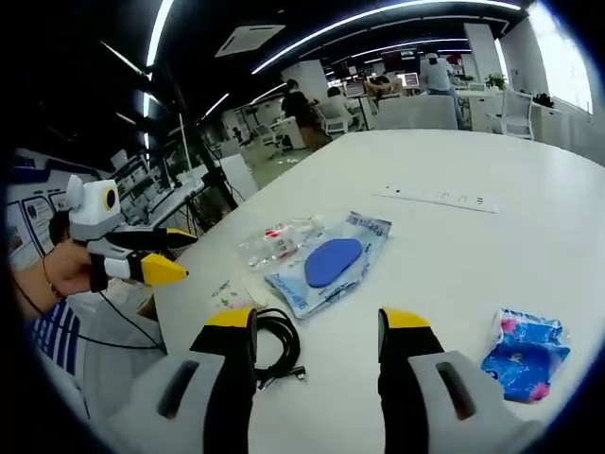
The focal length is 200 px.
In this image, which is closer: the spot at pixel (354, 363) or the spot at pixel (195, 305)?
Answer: spot at pixel (354, 363)
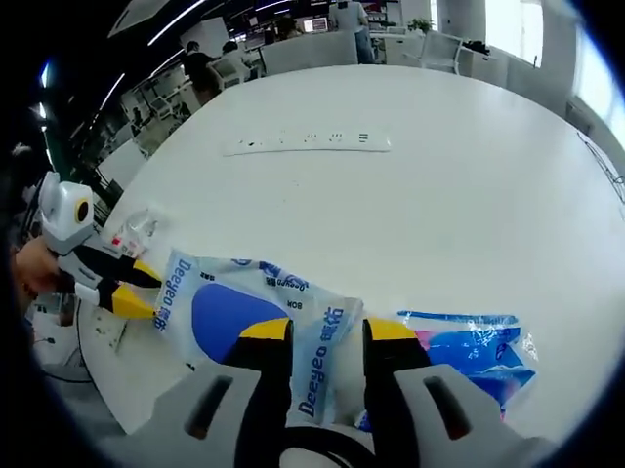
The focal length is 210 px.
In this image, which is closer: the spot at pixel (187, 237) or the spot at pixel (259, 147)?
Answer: spot at pixel (187, 237)
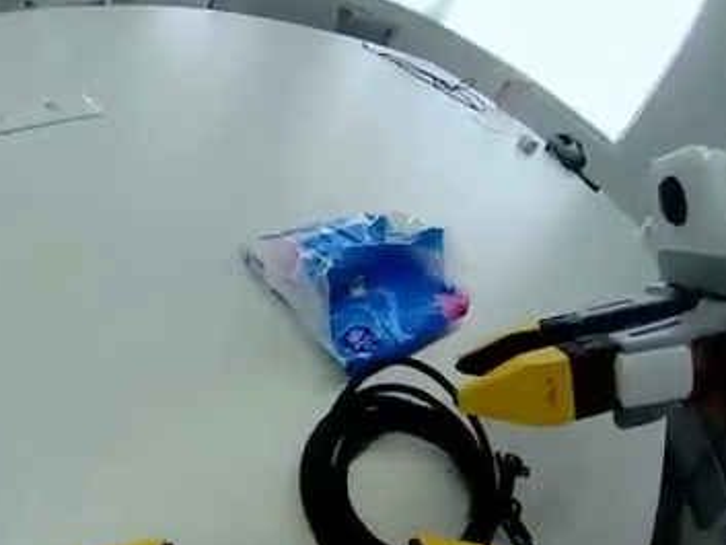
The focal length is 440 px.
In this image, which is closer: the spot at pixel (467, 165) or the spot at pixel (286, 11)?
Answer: spot at pixel (467, 165)
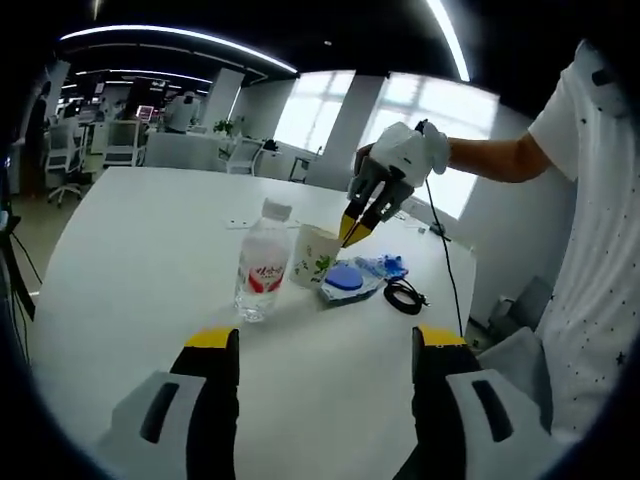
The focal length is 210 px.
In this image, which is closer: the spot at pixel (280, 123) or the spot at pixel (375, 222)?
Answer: spot at pixel (375, 222)
